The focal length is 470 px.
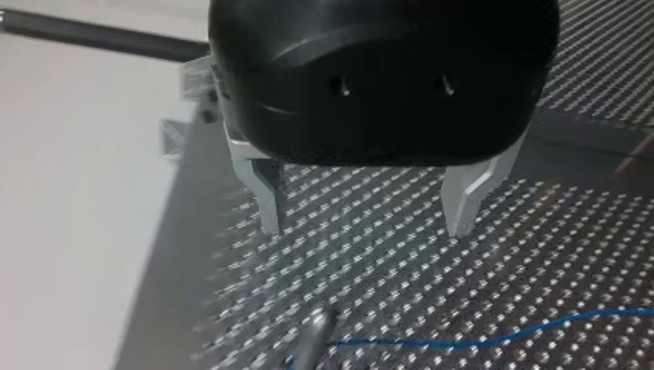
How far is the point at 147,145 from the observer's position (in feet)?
1.446

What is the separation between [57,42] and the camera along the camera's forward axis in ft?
1.732

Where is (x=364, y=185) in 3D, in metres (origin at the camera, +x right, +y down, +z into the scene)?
(0.031, -0.013, 0.450)

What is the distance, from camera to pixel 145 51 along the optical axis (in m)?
0.569

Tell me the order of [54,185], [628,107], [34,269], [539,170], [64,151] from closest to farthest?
1. [34,269]
2. [54,185]
3. [64,151]
4. [539,170]
5. [628,107]

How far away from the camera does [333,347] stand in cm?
34.1

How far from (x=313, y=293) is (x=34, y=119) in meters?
0.308

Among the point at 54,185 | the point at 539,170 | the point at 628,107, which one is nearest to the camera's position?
the point at 54,185

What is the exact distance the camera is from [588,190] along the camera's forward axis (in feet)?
1.668

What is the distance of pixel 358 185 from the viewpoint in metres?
0.448

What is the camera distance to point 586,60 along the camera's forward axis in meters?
0.689

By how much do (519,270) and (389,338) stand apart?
0.490ft

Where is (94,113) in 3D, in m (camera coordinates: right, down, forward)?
(-0.230, -0.084, 0.456)

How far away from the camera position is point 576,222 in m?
0.473

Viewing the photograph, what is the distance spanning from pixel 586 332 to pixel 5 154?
0.514 m

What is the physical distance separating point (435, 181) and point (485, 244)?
0.264 ft

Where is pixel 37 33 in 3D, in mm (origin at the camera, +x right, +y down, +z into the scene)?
(-346, -196, 550)

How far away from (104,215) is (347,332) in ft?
0.709

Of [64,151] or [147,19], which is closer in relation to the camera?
[64,151]

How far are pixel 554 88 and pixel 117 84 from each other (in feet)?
1.764

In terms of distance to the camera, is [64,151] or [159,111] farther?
[159,111]

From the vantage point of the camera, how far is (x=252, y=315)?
0.347 metres

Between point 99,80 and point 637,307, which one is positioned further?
point 99,80
